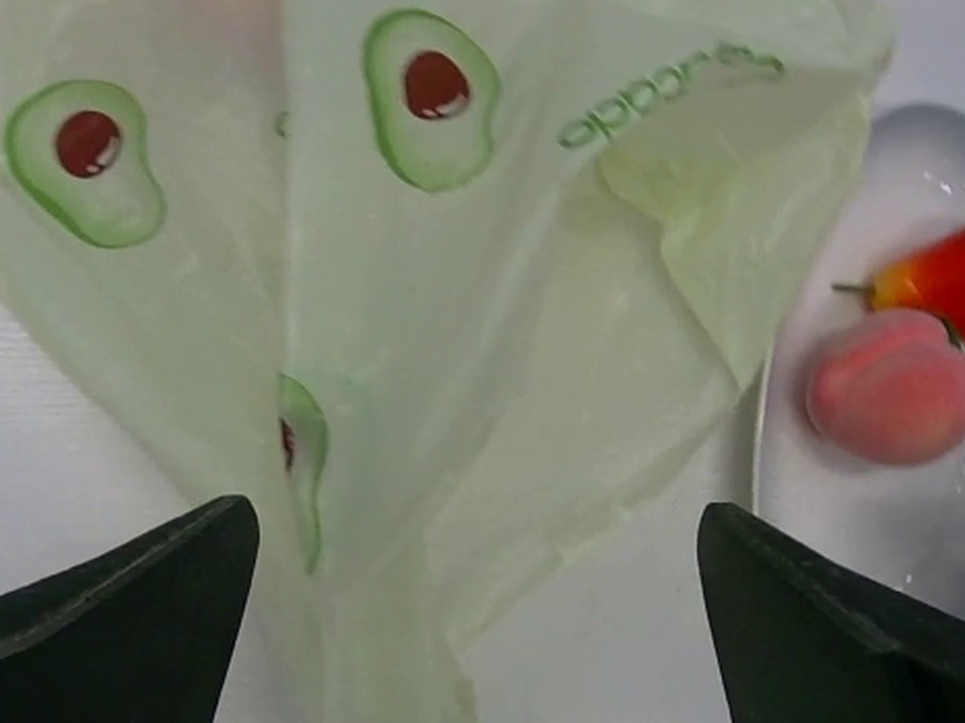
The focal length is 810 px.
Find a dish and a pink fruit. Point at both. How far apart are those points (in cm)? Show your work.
Dish: pixel (939, 528), depth ≈ 45.5 cm
Pink fruit: pixel (893, 394), depth ≈ 37.0 cm
Gap across the image ≈ 10.0 cm
Depth gap = 45.5 − 37.0 = 8.5 cm
Total distance = √(gap across the image² + depth gap²) = √(10.0² + 8.5²) = 13.1 cm
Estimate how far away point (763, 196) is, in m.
0.349
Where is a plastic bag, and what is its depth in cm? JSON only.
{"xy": [572, 136], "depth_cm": 20.4}
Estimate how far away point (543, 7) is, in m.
0.246
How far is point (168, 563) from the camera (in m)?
0.113
